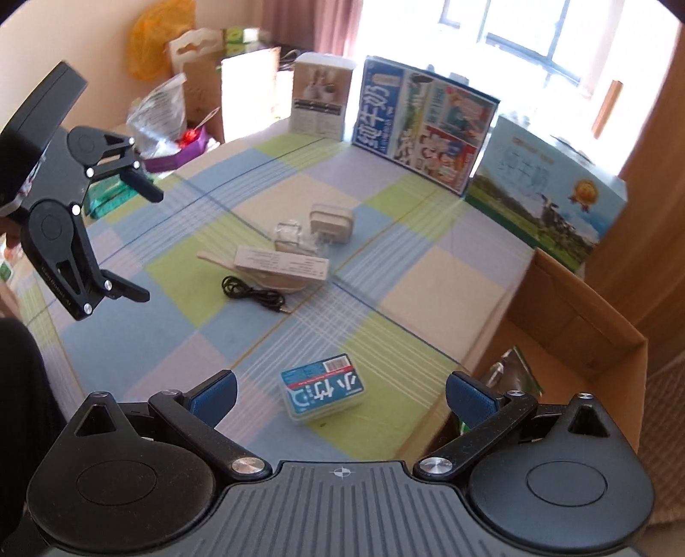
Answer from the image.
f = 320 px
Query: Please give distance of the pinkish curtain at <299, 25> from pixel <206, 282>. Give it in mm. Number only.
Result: 1747
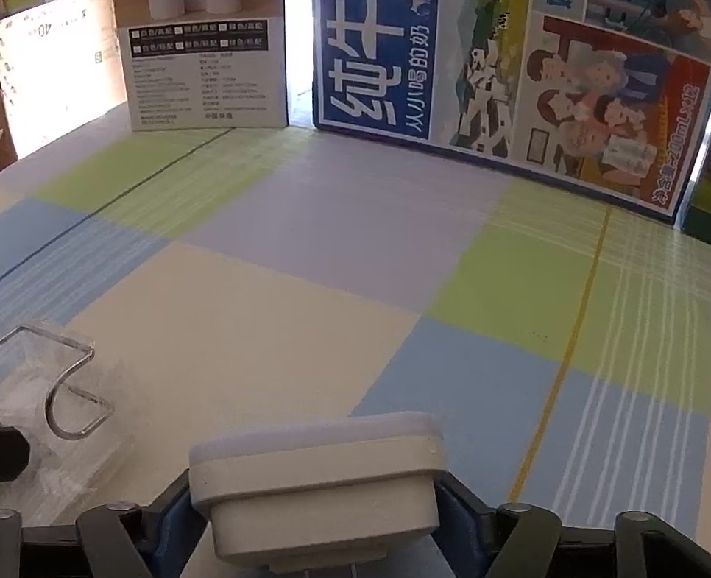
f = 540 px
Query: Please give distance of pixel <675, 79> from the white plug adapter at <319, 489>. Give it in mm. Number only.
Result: 317
